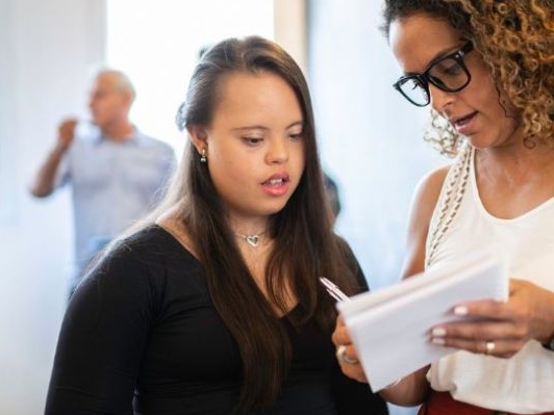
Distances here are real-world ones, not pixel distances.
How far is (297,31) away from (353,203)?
3.80 ft

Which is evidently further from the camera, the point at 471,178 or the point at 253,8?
the point at 253,8

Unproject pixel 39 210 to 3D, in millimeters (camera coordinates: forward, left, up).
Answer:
(3755, 1179, -15)

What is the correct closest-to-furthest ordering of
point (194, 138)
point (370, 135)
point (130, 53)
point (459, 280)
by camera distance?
1. point (459, 280)
2. point (194, 138)
3. point (370, 135)
4. point (130, 53)

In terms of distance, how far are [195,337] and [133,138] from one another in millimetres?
2325

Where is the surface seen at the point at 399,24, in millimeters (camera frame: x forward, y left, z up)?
(1137, -185, 277)

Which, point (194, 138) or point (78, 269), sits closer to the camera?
point (194, 138)

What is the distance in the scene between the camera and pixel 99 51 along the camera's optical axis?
381 centimetres

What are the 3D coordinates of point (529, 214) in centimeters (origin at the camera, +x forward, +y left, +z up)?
(106, -36, -1)

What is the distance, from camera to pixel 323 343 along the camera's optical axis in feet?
4.07

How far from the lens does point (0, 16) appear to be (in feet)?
12.3

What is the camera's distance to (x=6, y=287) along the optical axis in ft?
12.3

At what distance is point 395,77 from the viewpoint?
2860mm

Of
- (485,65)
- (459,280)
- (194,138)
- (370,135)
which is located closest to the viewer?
(459,280)

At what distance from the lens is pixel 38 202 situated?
3.76 m

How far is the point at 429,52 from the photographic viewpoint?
110 centimetres

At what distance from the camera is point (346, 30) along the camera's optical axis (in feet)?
11.2

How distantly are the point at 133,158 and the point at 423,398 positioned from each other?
229 centimetres

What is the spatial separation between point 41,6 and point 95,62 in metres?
0.37

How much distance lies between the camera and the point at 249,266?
1272mm

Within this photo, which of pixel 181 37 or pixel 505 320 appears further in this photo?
pixel 181 37

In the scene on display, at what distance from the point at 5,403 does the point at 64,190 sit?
42.7 inches

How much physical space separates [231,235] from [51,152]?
7.88ft
